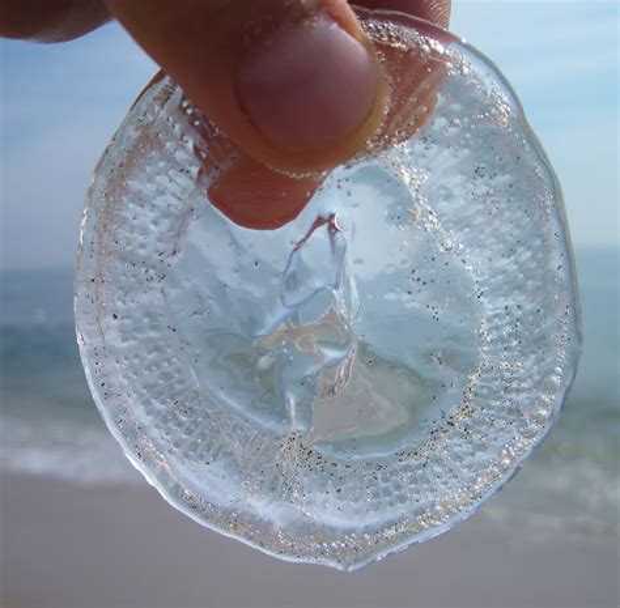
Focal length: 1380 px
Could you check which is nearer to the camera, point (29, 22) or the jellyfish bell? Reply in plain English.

Looking at point (29, 22) and the jellyfish bell, what sits nearer the lens is the jellyfish bell.

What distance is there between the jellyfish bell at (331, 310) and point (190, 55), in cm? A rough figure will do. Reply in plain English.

The direct distance between the jellyfish bell at (331, 310) and point (190, 55) works out to 4 centimetres.

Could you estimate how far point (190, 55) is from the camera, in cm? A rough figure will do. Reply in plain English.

The distance between the camera and point (190, 55) comes out to 13 centimetres.

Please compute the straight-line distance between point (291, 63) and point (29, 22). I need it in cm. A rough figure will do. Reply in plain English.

Point (29, 22) lies at a distance from point (291, 63) of about 8 centimetres.

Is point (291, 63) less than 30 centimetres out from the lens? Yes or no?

Yes.

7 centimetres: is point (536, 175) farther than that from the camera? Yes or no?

Yes.

